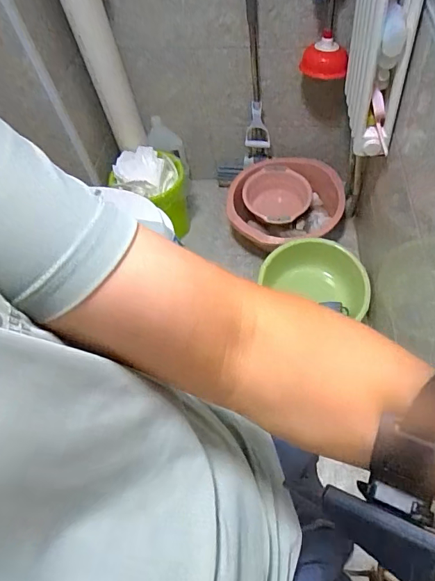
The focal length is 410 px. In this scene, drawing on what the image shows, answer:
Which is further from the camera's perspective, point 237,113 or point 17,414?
point 237,113

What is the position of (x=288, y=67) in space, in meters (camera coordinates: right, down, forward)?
(0.282, -0.862, 1.545)

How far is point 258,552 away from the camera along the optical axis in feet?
1.037

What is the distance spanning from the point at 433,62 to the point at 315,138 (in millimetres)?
887

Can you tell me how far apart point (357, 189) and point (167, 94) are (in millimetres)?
881

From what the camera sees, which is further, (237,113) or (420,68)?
(237,113)

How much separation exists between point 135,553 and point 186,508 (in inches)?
1.61

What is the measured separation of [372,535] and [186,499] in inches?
4.35

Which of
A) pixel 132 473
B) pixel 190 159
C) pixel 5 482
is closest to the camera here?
pixel 5 482

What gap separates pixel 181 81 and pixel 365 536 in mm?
1784

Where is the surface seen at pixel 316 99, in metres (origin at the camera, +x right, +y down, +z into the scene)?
(0.394, -0.745, 1.544)

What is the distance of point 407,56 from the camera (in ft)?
3.076

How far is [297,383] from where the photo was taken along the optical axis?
0.227 m

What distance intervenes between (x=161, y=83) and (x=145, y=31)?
0.602ft

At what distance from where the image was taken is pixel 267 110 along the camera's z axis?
1632mm

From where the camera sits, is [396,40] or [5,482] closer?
[5,482]

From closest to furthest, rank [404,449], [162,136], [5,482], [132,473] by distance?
[5,482] < [404,449] < [132,473] < [162,136]

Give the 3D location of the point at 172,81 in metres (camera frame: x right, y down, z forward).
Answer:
(-0.164, -0.850, 1.702)

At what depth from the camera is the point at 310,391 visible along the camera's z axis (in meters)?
0.225

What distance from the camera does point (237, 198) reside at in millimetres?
1551

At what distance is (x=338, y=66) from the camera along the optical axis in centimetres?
138.0

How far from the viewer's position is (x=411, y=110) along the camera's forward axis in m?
0.990

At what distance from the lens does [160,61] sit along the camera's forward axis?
1.652m
